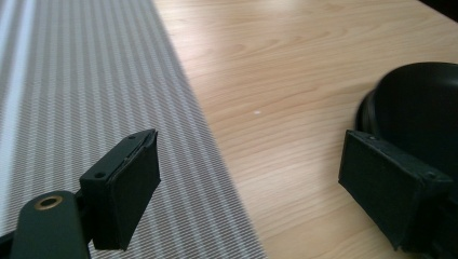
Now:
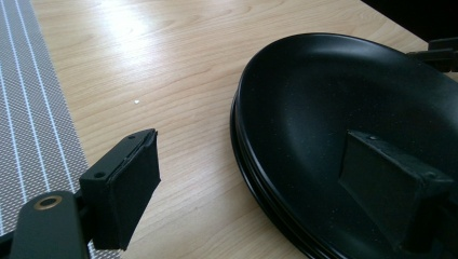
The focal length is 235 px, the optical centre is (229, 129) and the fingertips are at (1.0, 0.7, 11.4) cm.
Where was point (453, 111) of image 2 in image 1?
out of view
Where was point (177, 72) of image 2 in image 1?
[288, 89]
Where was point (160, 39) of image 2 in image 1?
[268, 57]
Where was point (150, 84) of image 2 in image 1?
[266, 97]
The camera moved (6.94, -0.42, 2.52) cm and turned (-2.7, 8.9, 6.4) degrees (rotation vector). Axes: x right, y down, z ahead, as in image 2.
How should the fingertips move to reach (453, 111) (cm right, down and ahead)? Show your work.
In image 1: out of view, so can't triangulate
Depth by eye: about 20.7 cm
Right of the camera: about 19.9 cm
Down from the camera: about -1.6 cm
Offset = (right, down, depth) - fingertips = (19.9, -1.6, 20.7) - (1.0, 0.7, 11.4) = (18.9, -2.3, 9.3) cm
Between the fingers? no
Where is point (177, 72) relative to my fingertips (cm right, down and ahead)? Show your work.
In image 1: (288, 89)
Lens distortion: small
Corrected for the turn = (288, 89) rotated by (2.7, -8.9, -6.4) degrees = (245, 74)
Disparity in x = 245 - 177 = 68 px
Pixels from centre = 245 - 229 = 16 px
Depth = (focal length * move right - pixels from centre * move ahead) / disparity = (235 * 6.94 - 16 * 2.52) / 68 = (1630.9 - 40.32) / 68 = 1590.58 / 68 = 23.4 cm
Right of the camera = (x - centre x) * depth / focal length = (177 - 229) * 23.4 / 235 = -5.2 cm
Down from the camera = (y - centre y) * depth / focal length = (72 - 129) * 23.4 / 235 = -5.7 cm
Offset = (right, down, depth) - fingertips = (-5.2, -5.7, 23.4) - (1.0, 0.7, 11.4) = (-6.2, -6.4, 12.0) cm
Between the fingers? no
